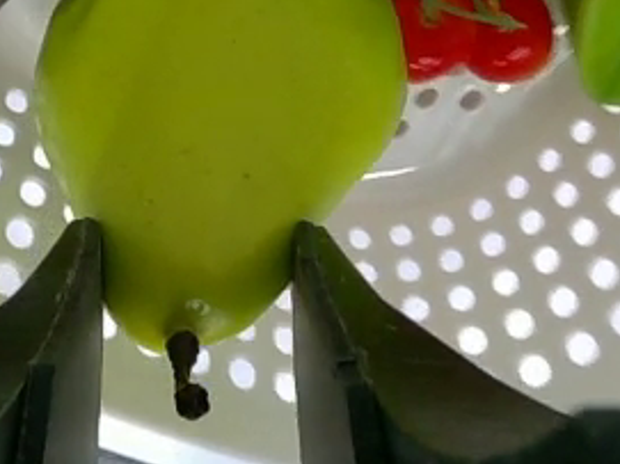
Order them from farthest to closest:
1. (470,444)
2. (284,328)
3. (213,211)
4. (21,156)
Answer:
1. (284,328)
2. (21,156)
3. (213,211)
4. (470,444)

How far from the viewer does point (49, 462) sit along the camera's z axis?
0.292 feet

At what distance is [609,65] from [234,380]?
0.350ft

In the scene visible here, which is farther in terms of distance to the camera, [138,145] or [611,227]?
[611,227]

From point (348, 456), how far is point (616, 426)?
5.7 cm

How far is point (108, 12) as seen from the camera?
0.143 m

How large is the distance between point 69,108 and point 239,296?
42mm

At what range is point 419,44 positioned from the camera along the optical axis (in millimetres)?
188

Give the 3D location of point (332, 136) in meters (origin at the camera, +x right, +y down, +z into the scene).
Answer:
(0.004, -0.016, 0.148)

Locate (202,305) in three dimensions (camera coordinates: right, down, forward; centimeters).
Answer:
(-1.7, 1.1, 13.8)

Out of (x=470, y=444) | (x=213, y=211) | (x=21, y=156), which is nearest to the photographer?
(x=470, y=444)

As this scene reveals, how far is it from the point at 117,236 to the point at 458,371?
6.7 cm

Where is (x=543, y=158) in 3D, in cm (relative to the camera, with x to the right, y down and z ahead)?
(6.0, -1.9, 23.7)

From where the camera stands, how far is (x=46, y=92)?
0.151 meters

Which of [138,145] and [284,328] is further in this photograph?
[284,328]

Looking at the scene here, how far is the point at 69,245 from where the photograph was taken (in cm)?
12.8

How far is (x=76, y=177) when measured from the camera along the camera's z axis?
145 mm

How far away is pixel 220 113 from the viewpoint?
138 mm

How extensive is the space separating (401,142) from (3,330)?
6.51 inches

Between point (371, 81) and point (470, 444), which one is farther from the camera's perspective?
point (371, 81)

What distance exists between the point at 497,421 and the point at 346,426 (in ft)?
0.091

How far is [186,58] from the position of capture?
13.9 cm

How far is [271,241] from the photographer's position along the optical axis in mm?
142
